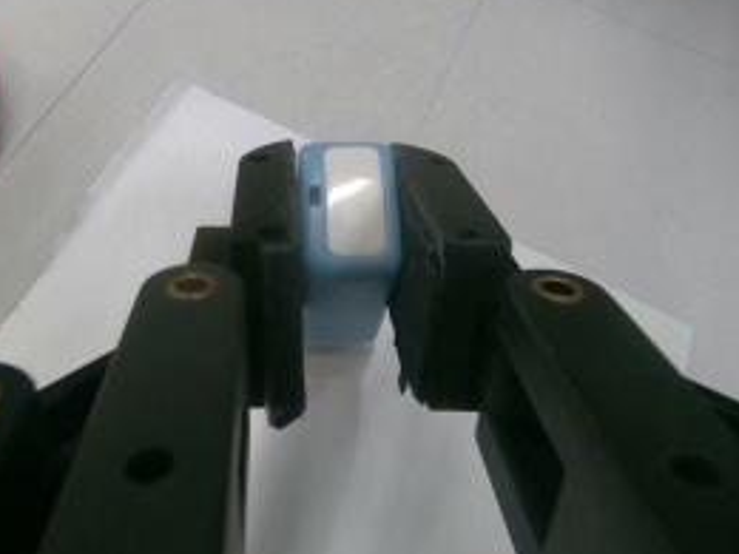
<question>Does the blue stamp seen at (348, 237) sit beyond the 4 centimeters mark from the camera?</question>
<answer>yep</answer>
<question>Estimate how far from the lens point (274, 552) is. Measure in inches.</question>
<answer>4.8 inches</answer>
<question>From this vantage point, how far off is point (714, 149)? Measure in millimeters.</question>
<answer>196 millimeters</answer>
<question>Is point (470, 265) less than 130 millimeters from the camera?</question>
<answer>yep</answer>
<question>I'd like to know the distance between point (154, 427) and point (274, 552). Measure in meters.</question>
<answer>0.078 meters</answer>
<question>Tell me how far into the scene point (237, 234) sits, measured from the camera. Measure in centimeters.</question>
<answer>8.6 centimeters</answer>
